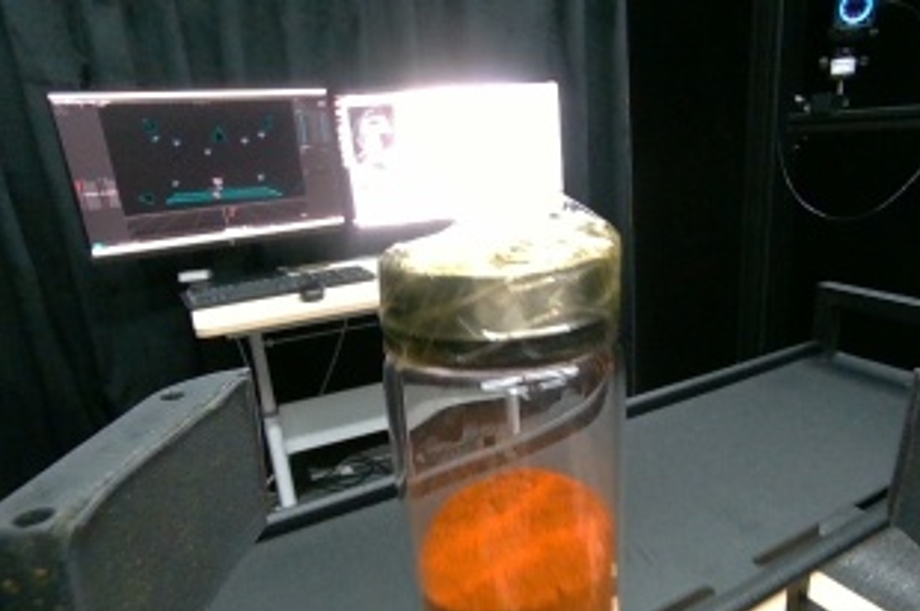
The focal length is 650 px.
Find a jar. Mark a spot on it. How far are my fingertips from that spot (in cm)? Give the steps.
Where the fingertips would meet: at (567, 395), depth ≈ 11.2 cm
Jar: at (500, 289), depth ≈ 12.9 cm
Forward = object depth − fingertip depth = 12.9 − 11.2 = 1.7 cm
Right of the fingertips ≈ -1.2 cm
Down from the fingertips ≈ -2.0 cm
Total distance = √(forward² + right² + down²) = √(1.7² + (-1.2)² + (-2.0)²) = 2.9 cm
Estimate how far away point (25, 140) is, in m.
1.593
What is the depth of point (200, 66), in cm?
172.2
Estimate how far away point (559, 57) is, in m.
2.119
